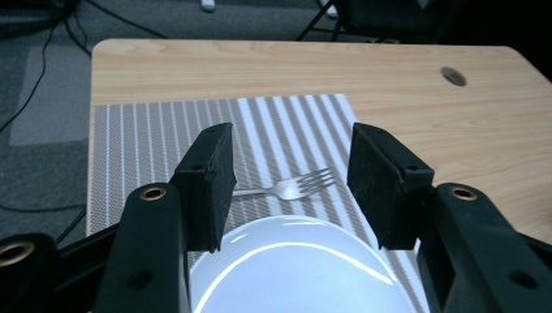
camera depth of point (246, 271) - 235 millimeters
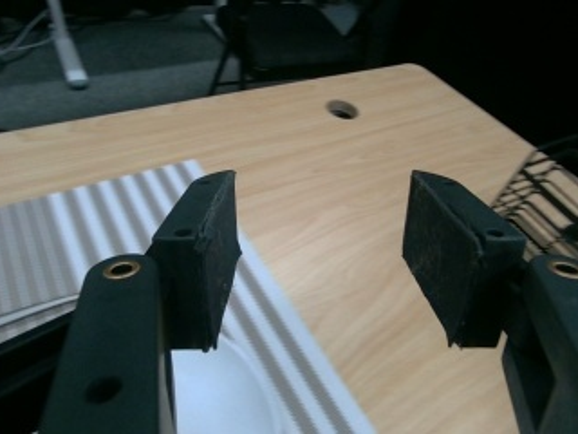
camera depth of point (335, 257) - 391 millimeters
